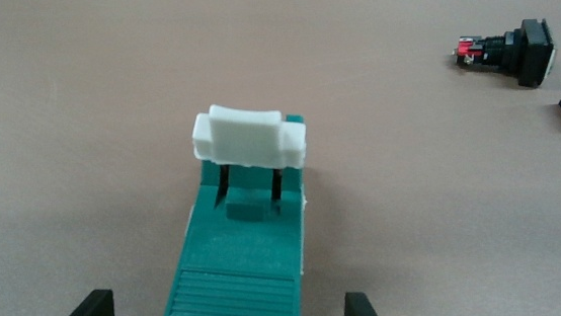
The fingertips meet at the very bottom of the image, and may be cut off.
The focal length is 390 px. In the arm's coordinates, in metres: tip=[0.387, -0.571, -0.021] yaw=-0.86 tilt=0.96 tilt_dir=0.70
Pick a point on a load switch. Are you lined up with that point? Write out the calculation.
Load switch: pixel (235, 304)
Going straight down, the gripper lands at: (228, 314)
Gap right in the picture ≈ 0.005 m
Gap up in the picture ≈ -0.017 m (as if seen from straight overhead; perspective puts the point's pixel above the landing spot)
Picture right, in the arm's axes = (cos(yaw), sin(yaw)) = (cos(-0.86), sin(-0.86)) = (0.652, -0.758)
Picture up, in the arm's axes = (-sin(yaw), cos(yaw)) = (0.758, 0.652)
Move = gap right × picture right + gap up × picture up = 0.005 × (0.652, -0.758) + (-0.017) × (0.758, 0.652) = (-0.010, -0.015) m
Target = tip + move = (0.387, -0.571) + (-0.010, -0.015) = (0.377, -0.586) m
Length of the move = √((-0.010)² + (-0.015)²) = 0.018 m
Lined up (within 0.02 m)? 0.018 < 0.02, so yes
